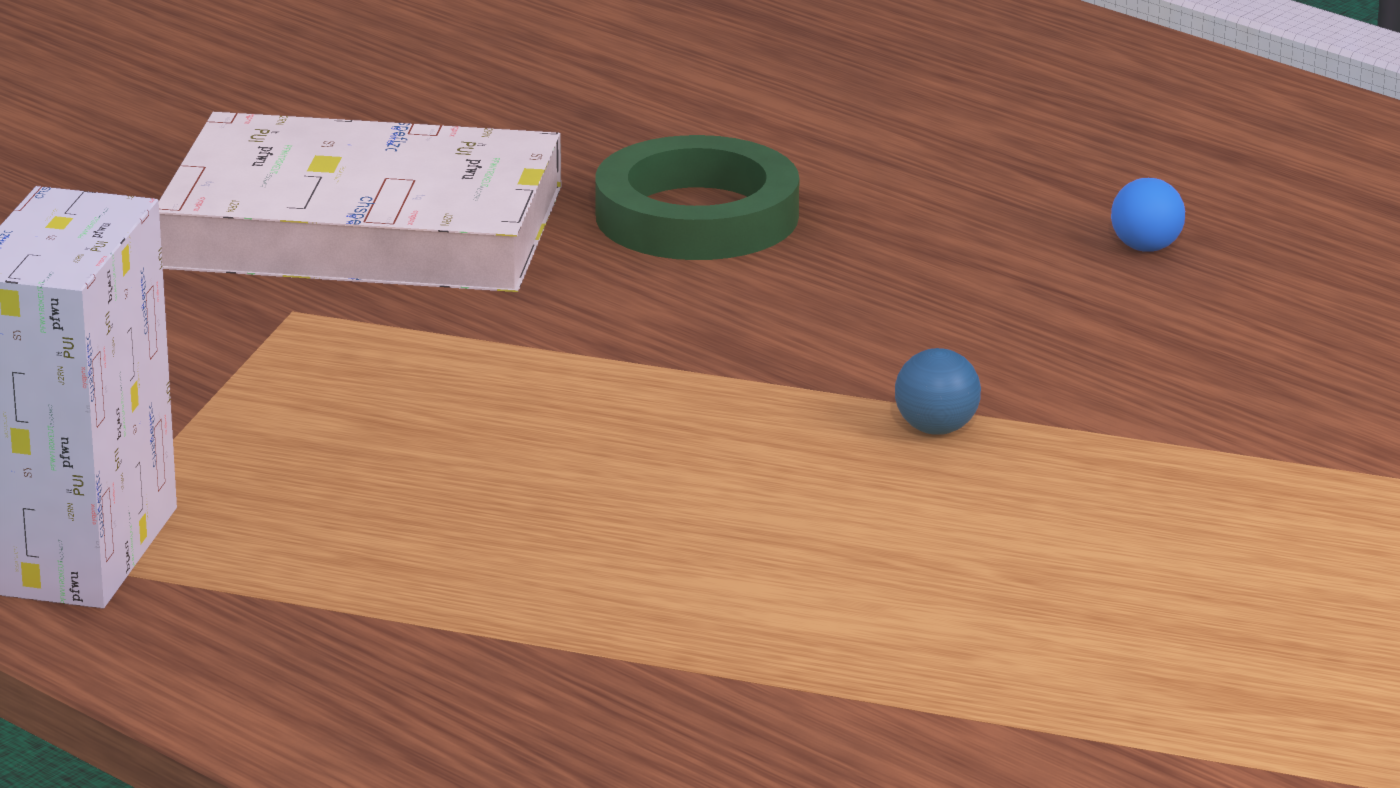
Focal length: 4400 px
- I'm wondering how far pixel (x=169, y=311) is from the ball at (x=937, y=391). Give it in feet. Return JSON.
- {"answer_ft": 1.4}
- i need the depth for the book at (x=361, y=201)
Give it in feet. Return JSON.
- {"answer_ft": 7.7}
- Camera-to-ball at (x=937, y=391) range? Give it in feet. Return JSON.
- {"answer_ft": 7.1}
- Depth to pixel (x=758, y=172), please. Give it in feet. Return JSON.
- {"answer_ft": 8.0}
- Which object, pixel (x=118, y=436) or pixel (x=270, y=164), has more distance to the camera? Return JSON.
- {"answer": "pixel (x=270, y=164)"}
